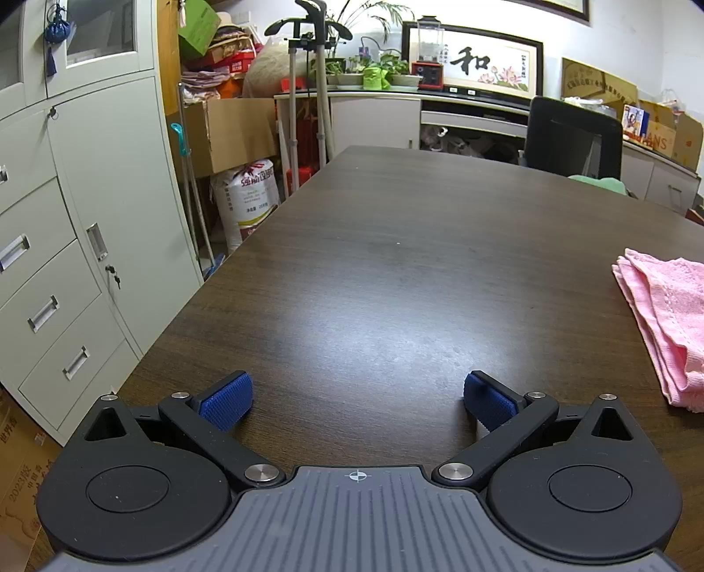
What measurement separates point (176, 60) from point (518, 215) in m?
1.725

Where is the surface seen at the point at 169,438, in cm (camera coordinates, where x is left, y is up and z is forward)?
(5.9, -4.3, 8.3)

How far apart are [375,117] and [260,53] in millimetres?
787

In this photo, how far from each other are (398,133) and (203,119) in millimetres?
860

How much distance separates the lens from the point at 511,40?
1.343 metres

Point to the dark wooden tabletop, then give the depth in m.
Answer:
(387,272), 0.236 m

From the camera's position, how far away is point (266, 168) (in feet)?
4.828

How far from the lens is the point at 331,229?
0.946 ft

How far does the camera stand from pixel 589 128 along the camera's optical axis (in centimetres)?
97.3

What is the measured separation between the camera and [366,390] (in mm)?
157

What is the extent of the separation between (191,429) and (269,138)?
1.731 m

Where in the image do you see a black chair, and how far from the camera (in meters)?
(572, 136), 1.021 meters

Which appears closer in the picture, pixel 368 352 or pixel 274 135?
pixel 368 352

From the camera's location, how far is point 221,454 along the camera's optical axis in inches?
2.61

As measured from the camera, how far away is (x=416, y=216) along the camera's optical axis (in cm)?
31.0

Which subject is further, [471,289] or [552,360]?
[471,289]

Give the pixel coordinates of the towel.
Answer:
(665, 325)

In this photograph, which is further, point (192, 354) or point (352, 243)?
point (352, 243)

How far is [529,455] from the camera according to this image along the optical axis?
0.061m

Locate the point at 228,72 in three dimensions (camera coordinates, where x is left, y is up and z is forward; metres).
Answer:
(0.768, 1.319, 1.484)

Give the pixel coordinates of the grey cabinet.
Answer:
[66,228]
